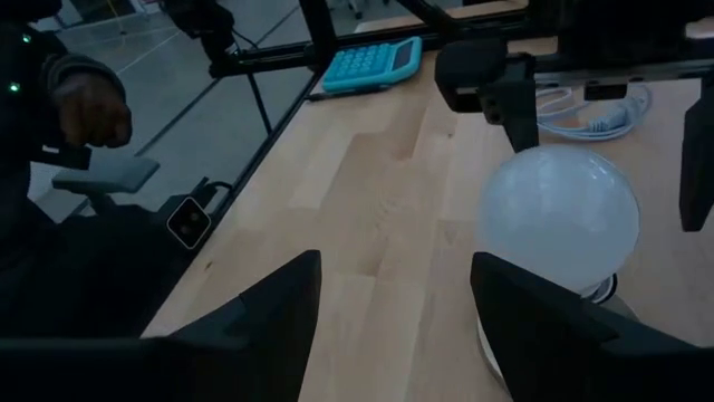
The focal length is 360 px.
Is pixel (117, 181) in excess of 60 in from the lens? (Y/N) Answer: N.
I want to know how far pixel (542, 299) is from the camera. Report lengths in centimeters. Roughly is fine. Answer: 8 cm.
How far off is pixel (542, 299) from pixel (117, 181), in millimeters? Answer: 782 mm.
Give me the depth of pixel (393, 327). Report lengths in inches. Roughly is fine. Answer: 11 in.
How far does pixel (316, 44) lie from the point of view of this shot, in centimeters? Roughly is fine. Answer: 65 cm.
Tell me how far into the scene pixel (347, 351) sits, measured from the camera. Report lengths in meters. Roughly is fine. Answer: 0.27 m.
